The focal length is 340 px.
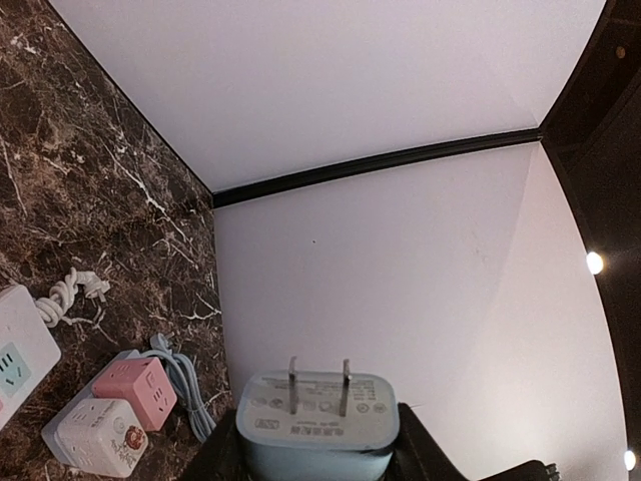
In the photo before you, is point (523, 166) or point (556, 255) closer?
point (556, 255)

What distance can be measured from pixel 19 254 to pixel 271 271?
0.614m

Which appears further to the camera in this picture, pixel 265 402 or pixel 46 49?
pixel 46 49

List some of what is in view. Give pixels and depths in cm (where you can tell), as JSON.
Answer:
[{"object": "white cord", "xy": [66, 296]}, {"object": "pink cube", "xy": [135, 391], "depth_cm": 26.9}, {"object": "grey cable", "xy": [186, 386]}, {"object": "white cube", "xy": [100, 436], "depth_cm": 20.5}, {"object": "plug", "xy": [314, 416], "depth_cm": 7.9}]

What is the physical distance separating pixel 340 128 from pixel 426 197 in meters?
0.283

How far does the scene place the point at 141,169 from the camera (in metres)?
0.519

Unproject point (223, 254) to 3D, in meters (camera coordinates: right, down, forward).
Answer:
(-0.227, 0.032, 0.867)

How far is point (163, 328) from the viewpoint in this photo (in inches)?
19.32

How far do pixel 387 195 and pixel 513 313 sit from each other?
0.427 metres

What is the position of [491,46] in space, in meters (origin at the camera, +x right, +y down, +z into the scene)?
(0.353, -0.384, 0.539)

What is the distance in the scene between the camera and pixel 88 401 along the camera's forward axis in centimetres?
24.9

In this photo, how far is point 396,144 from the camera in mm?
832

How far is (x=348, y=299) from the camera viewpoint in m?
0.780

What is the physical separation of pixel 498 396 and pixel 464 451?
5.77 inches

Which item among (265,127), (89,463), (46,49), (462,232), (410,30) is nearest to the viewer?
(89,463)

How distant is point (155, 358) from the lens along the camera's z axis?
0.320m

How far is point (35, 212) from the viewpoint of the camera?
27.7 cm

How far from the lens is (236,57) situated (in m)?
0.506
